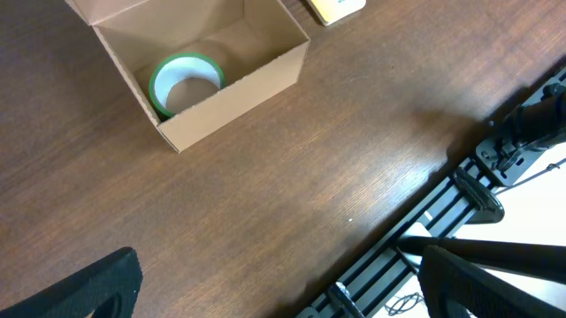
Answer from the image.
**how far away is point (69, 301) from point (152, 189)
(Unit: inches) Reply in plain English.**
They're about 12.5 in apart.

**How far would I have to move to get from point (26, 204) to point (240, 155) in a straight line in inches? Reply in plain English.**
Best guess: 10.3 in.

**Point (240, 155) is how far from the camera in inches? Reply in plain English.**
15.1 in from the camera.

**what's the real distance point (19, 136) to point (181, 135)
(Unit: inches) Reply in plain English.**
Just about 8.4 in.

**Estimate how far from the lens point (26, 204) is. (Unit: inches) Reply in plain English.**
13.4 in.

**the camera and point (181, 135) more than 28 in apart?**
No.

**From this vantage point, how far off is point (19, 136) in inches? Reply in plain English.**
It's 14.0 in away.

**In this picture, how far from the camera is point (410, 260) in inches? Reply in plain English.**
I'd estimate 13.8 in.

